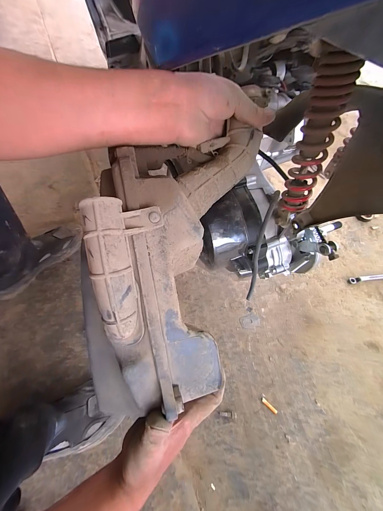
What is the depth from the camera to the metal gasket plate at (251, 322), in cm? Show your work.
Edge pixels: (239, 320), (260, 320)
Actual span across the line of sight ≈ 5.6 cm
Span in the image = 260 − 239 = 21 px
Focal length ≈ 220 px
Distance from the camera = focal length × actual span / span in the image = 220 × 5.6 / 21 = 58.7 cm
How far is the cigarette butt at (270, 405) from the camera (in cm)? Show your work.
Edge pixels: (261, 398), (277, 414)
Actual span across the line of sight ≈ 5.2 cm
Span in the image = √((277 − 261)² + (414 − 398)²) = 23 px
Distance from the camera = focal length × actual span / span in the image = 220 × 5.2 / 23 = 49.7 cm
